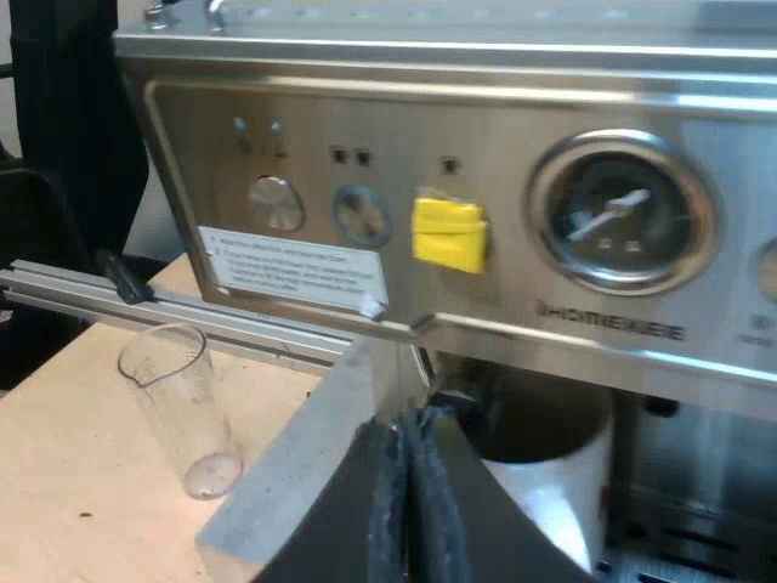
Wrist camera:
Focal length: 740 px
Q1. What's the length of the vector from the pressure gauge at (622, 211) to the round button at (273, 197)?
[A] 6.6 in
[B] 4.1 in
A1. B

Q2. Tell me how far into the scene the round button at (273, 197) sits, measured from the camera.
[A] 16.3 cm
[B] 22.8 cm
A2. B

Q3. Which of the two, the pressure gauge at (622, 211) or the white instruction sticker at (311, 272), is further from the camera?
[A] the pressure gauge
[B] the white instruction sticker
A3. B

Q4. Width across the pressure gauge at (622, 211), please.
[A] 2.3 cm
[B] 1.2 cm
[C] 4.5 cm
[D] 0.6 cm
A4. C

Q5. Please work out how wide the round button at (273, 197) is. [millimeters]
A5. 19 mm

